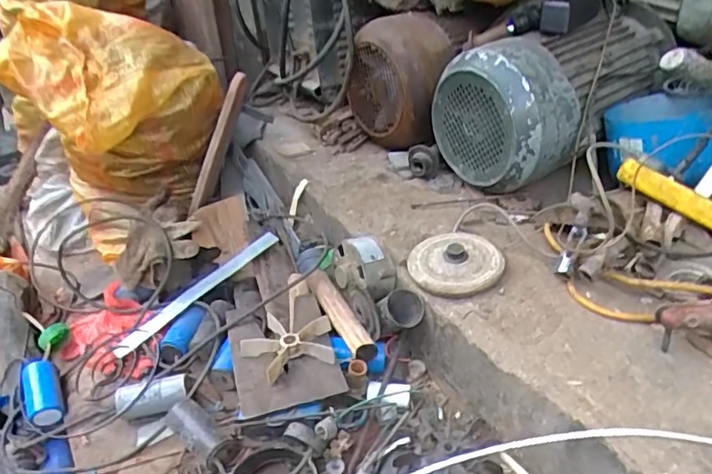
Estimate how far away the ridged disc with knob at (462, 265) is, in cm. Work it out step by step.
Endpoints: (406, 265), (505, 265)
True size ~ 15.4 cm
Apparent size = 505 - 406 = 99 px
Focal length ~ 580 px
Depth = focal length * true size / apparent size = 580 * 15.4 / 99 = 90.2 cm
